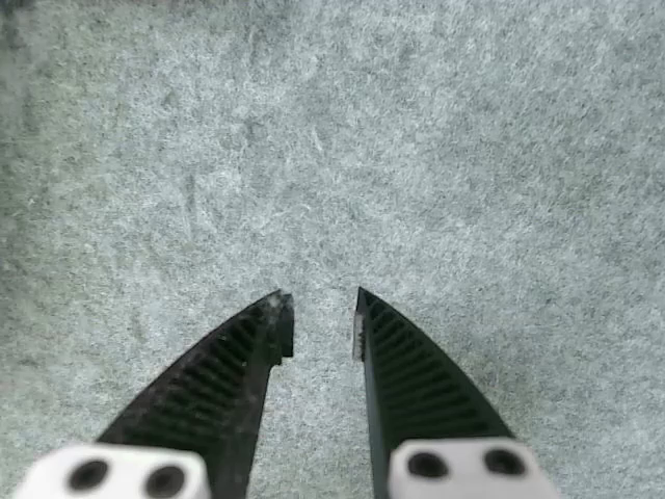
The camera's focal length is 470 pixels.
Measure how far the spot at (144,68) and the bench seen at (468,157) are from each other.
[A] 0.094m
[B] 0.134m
B
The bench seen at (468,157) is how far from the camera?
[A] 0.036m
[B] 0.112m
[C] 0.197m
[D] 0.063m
C
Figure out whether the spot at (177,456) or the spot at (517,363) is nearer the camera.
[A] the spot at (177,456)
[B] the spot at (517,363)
A
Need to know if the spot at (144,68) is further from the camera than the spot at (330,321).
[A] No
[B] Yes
A
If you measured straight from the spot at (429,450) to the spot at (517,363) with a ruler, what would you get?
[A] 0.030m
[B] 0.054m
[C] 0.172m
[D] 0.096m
C
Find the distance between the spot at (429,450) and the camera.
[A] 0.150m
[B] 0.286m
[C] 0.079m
C
